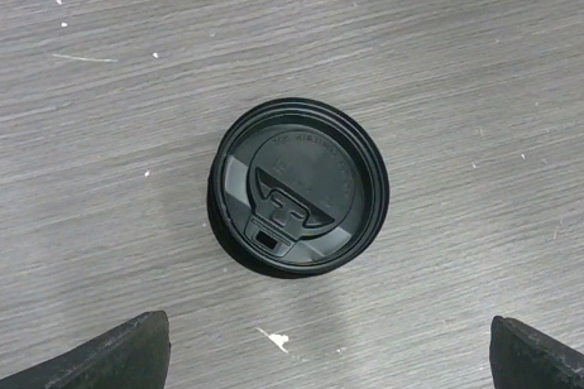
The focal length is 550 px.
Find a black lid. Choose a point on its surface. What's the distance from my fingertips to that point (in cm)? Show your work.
Where the fingertips would meet: at (328, 327), depth ≈ 14.9 cm
Black lid: at (298, 183), depth ≈ 29.1 cm
Forward = object depth − fingertip depth = 29.1 − 14.9 = 14.2 cm
Right of the fingertips ≈ -1.8 cm
Down from the fingertips ≈ -6.0 cm
Distance = √(forward² + right² + down²) = √(14.2² + (-1.8)² + (-6.0)²) = 15.5 cm
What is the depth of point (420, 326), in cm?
34.6
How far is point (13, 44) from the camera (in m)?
0.321
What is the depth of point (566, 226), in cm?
36.1
